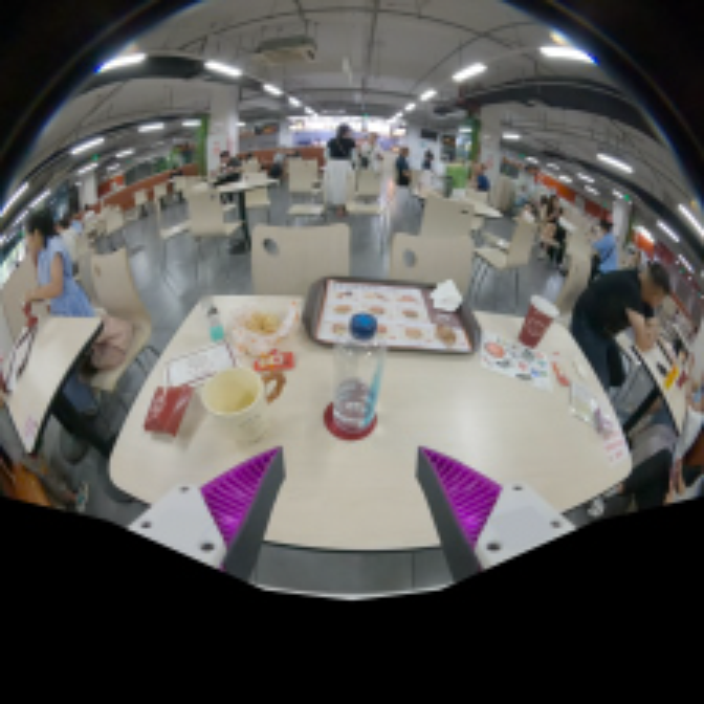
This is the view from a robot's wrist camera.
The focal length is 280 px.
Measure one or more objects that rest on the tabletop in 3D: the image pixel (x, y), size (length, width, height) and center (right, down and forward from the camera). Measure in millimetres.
- red ketchup packet: [168, 407], [109, 70, 47], [-326, 105, 401] mm
- yellow cup: [240, 397], [106, 96, 100], [-164, 85, 399] mm

